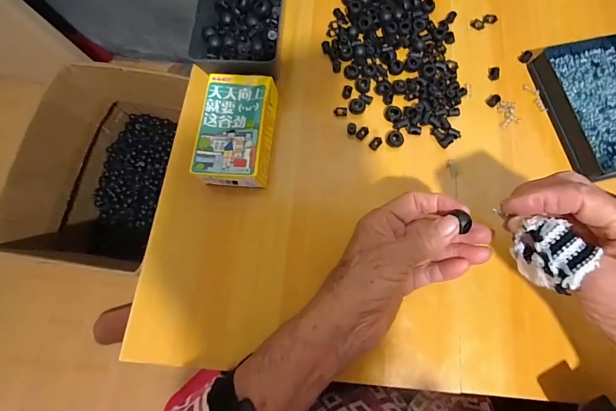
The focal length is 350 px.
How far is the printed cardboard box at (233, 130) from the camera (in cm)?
35.1
